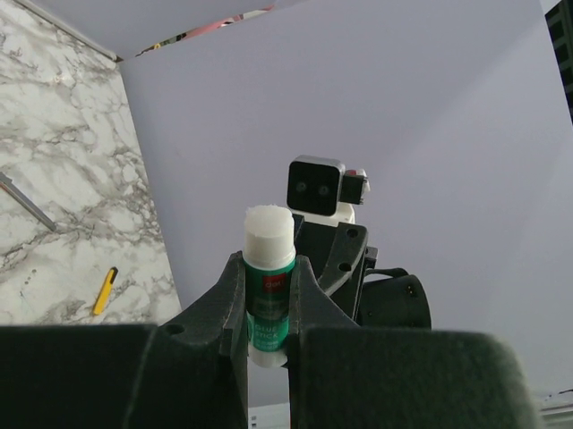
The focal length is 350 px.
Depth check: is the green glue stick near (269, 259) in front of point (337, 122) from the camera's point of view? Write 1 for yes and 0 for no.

1

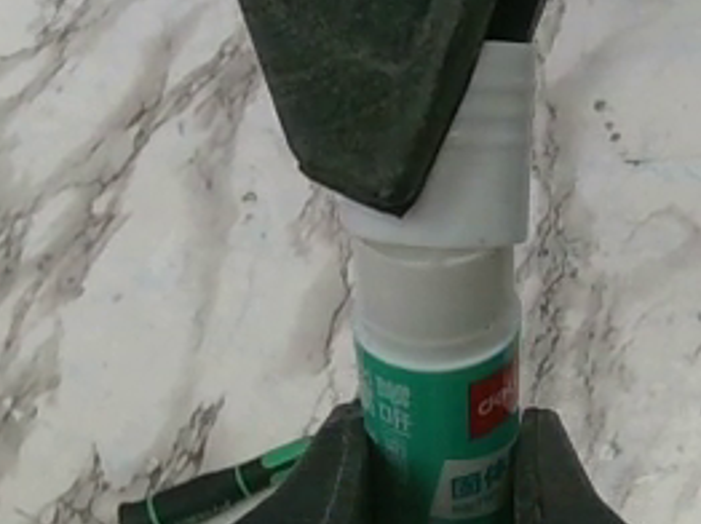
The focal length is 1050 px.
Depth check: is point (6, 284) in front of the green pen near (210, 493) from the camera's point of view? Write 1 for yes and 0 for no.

0

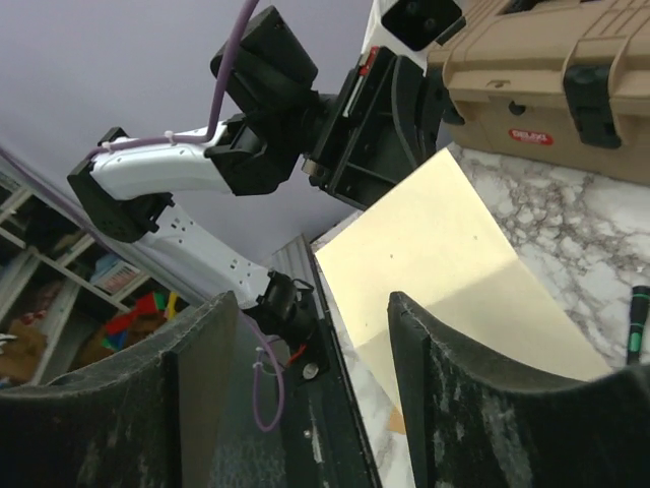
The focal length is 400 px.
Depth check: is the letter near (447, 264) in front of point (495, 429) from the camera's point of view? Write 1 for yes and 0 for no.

0

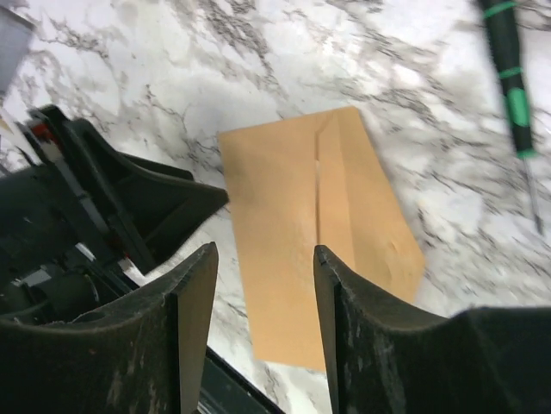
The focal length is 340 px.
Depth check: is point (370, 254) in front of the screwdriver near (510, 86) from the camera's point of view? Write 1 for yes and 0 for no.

0

